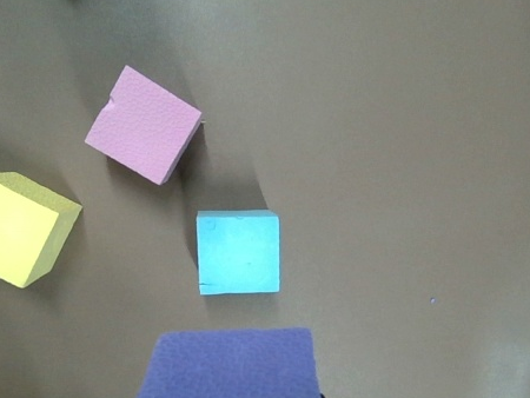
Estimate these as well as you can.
Would you mind estimating how wide the light blue block at (237, 241) is, in cm?
Answer:
roughly 6.0 centimeters
Planning a pinch grasp: is the pink block at (145, 128) narrower than the 3.6 centimeters finger gap? True or false?
Answer:
false
